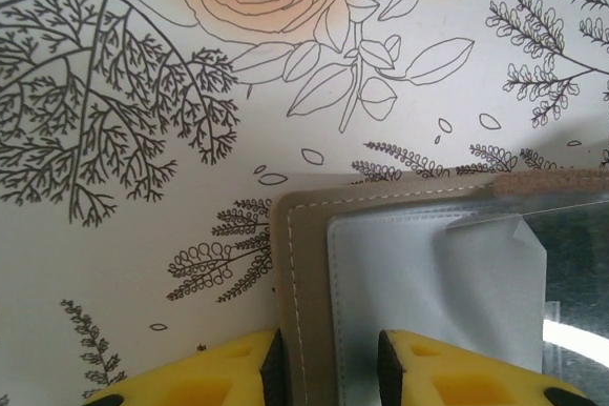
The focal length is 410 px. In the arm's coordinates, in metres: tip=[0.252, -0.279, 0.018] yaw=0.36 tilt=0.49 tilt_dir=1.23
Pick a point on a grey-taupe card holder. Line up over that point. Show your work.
Grey-taupe card holder: at (439, 258)
Spot straight below the gripper: (332, 348)
Offset right in the picture ≈ 0.025 m
Offset up in the picture ≈ 0.019 m
Picture right, in the arm's axes = (cos(yaw), sin(yaw)) = (cos(0.36), sin(0.36)) = (0.936, 0.352)
Picture up, in the arm's axes = (-sin(yaw), cos(yaw)) = (-0.352, 0.936)
Move = offset right · picture right + offset up · picture up = 0.025 · (0.936, 0.352) + 0.019 · (-0.352, 0.936) = (0.017, 0.027) m
New position = tip + move = (0.252, -0.279) + (0.017, 0.027) = (0.269, -0.252) m
Distance to move = √(0.017² + 0.027²) = 0.032 m
Lined up already (within 0.02 m)? 0.032 ≥ 0.02, so no
